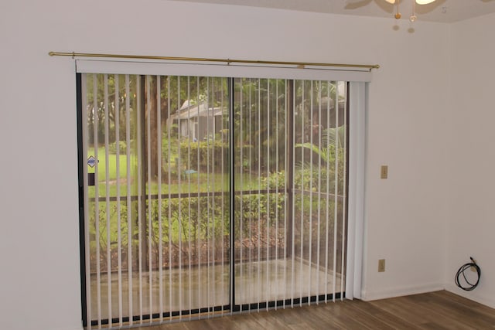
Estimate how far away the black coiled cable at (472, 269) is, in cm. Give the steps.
Edges: (457, 286), (479, 265)
Actual span ~ 26.6 cm
Span in pixels = sqrt((479 - 457)**2 + (286 - 265)**2) = 30 px
Focal length ~ 490 px
Distance = focal length * actual span / span in pixels = 490 * 26.6 / 30 = 434.5 cm
